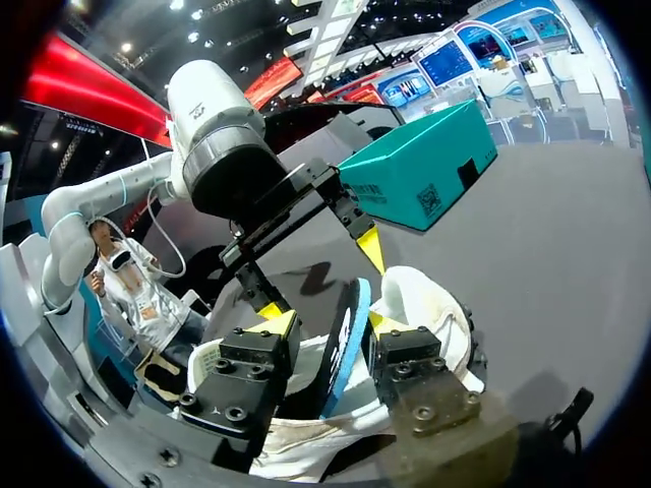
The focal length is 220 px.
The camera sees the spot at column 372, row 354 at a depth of 0.082 metres.
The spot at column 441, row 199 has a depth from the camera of 0.335 metres.
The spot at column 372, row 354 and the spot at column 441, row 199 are 0.327 metres apart.
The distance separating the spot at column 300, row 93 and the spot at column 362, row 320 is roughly 7.238 metres.
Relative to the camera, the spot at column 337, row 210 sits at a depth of 0.178 metres.
